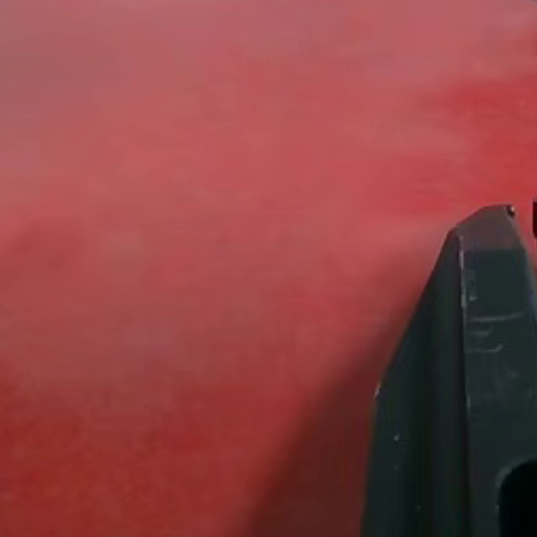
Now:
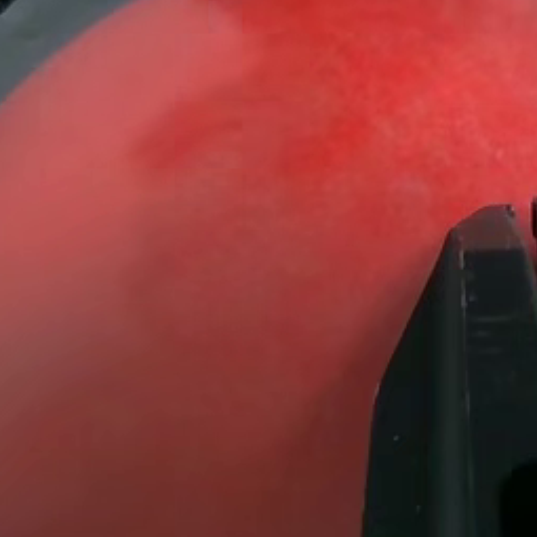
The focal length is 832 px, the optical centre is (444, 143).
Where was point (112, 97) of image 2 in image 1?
out of view
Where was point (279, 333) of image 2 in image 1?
out of view
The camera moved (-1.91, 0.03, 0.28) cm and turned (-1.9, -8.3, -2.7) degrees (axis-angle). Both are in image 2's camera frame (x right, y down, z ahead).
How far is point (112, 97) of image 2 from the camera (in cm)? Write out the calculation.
In image 1: out of view, so can't triangulate
Depth by eye ≈ 13.2 cm
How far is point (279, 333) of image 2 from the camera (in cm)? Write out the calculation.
In image 1: out of view, so can't triangulate
Depth by eye ≈ 10.3 cm
